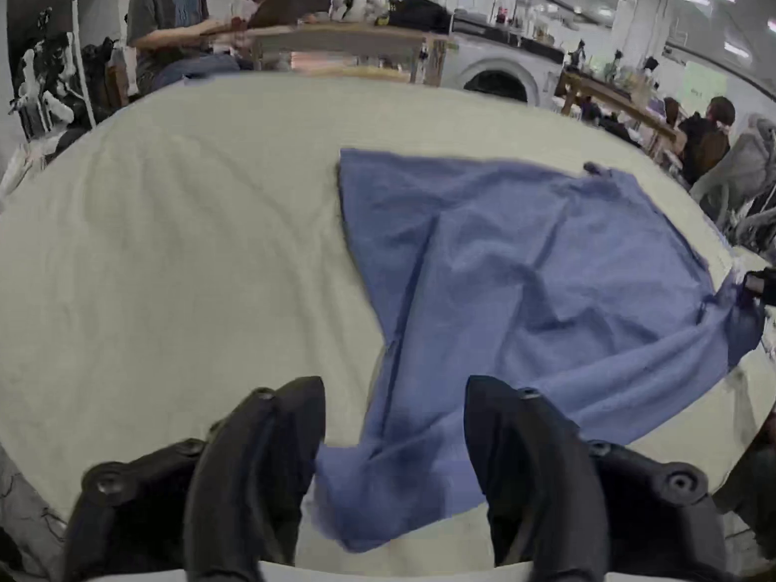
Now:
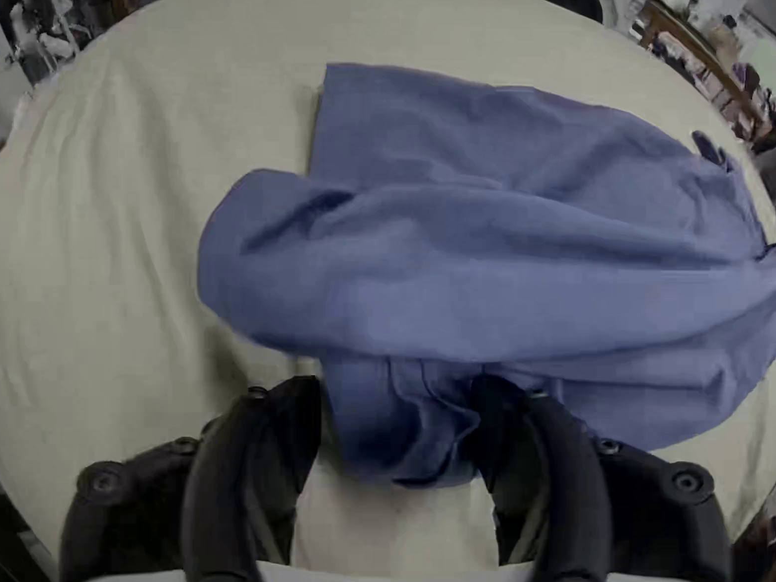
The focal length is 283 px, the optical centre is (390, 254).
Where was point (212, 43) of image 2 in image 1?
[262, 139]
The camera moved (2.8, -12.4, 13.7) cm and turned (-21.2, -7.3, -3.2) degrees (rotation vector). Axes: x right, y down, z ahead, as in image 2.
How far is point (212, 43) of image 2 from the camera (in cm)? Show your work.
Same point in image 1: (262, 139)
Lens distortion: too large to triangulate
Estimated depth ≈ 18.6 cm
